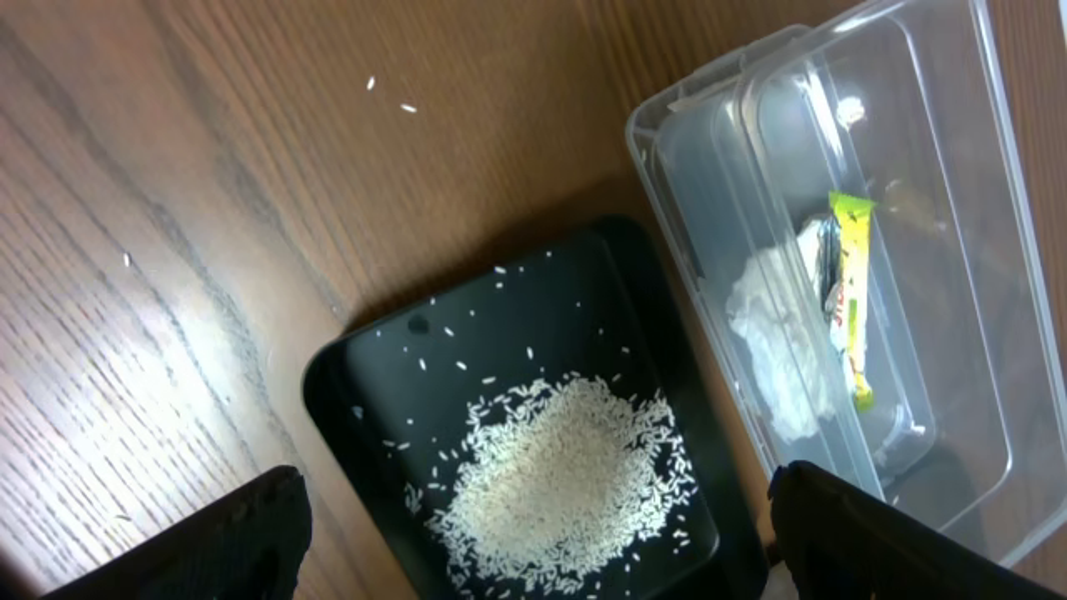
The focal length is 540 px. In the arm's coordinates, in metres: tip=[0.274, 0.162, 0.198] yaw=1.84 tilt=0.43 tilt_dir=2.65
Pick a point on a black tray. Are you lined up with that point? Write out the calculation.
Black tray: at (576, 302)
Where the gripper would land: (416, 308)
Gap right in the picture ~ 0.092 m
Gap up in the picture ~ -0.001 m
Picture right, in the arm's axes = (cos(yaw), sin(yaw)) = (cos(1.84), sin(1.84)) = (-0.266, 0.964)
Picture up, in the arm's axes = (-sin(yaw), cos(yaw)) = (-0.964, -0.266)
Move = gap right * picture right + gap up * picture up = 0.092 * (-0.266, 0.964) + (-0.001) * (-0.964, -0.266) = (-0.024, 0.089) m
New position = tip + move = (0.274, 0.162) + (-0.024, 0.089) = (0.250, 0.251) m
Length of the move = sqrt((-0.024)**2 + 0.089**2) = 0.092 m
Lined up (within 0.02 m)? 0.092 >= 0.02, so no
